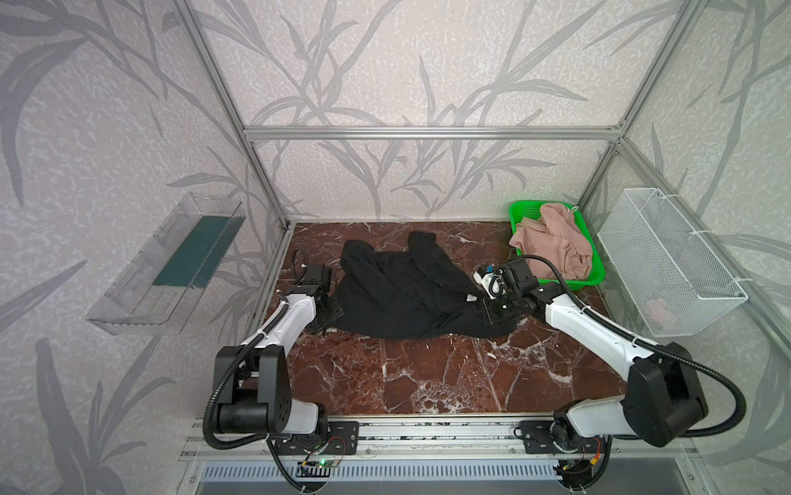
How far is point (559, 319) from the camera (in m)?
0.580
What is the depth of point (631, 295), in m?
0.792
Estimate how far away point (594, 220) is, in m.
1.164
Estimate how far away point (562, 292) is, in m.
0.607
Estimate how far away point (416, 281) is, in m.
1.050
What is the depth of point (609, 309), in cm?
104.5
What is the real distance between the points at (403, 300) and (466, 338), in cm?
23.0
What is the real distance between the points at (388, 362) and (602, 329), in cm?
57.3
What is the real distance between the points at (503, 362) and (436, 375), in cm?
20.0
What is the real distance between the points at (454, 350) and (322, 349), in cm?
39.3
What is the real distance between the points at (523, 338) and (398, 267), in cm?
46.4
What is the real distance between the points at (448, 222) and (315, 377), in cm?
75.0
